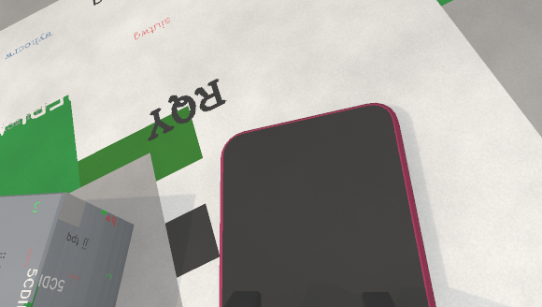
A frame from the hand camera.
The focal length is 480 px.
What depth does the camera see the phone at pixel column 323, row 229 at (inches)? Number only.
6.6

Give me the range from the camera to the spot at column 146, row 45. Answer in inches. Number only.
10.0

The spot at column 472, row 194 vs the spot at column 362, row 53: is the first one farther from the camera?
no

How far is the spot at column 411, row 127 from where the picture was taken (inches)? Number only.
7.1

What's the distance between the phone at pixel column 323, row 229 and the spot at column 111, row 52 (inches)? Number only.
6.3

